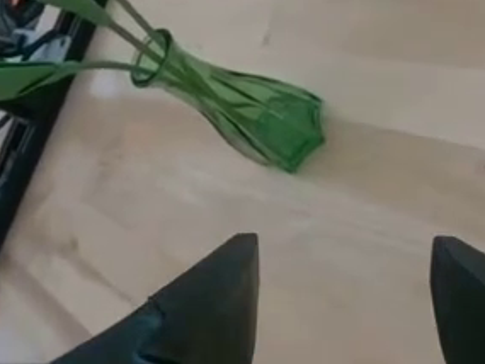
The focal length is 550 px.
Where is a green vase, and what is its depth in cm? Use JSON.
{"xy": [262, 113], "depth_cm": 35.7}
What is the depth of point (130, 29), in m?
0.61
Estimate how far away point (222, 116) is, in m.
0.35
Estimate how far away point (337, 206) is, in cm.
35.6
